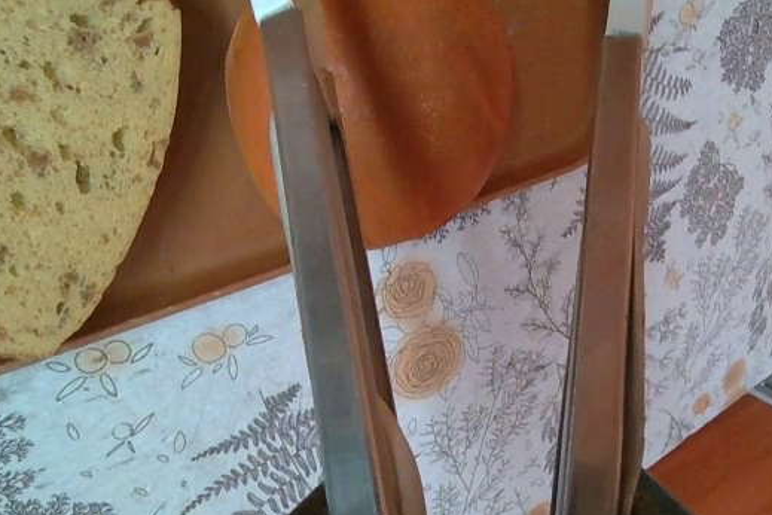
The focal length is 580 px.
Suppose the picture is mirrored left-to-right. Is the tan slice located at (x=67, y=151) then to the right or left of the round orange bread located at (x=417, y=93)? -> right
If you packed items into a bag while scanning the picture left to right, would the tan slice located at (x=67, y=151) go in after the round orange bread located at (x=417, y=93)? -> no
